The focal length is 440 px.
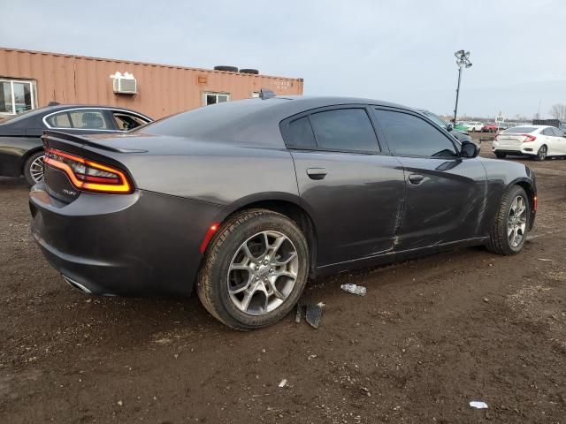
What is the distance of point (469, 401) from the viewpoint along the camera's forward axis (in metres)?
2.09

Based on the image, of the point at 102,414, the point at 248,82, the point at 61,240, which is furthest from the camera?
the point at 248,82

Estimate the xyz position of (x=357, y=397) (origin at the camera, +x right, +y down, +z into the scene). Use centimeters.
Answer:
(35, 88, 209)

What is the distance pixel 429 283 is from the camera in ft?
11.7

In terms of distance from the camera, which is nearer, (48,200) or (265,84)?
(48,200)

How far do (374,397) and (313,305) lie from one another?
1.01 meters

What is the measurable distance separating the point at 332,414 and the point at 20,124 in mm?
6895

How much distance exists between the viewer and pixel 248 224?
251cm

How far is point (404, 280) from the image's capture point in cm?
360

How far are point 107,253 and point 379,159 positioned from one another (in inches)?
75.2

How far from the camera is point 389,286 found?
3.45 metres

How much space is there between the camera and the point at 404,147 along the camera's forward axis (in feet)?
11.2

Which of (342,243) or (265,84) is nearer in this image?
(342,243)

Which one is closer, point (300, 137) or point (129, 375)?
point (129, 375)

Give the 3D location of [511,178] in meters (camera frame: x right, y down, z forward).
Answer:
(2.15, -0.31, 4.17)

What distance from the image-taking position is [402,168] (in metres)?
3.23

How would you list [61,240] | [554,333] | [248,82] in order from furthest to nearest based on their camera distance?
[248,82] > [554,333] > [61,240]

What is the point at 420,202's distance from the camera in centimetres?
333

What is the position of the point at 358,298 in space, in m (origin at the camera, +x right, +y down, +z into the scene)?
(0.55, 0.63, 3.22)

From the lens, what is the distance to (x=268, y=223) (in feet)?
8.48

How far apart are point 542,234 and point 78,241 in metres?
5.16

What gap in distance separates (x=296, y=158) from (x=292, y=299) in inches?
35.0

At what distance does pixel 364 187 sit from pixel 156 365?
5.52 feet
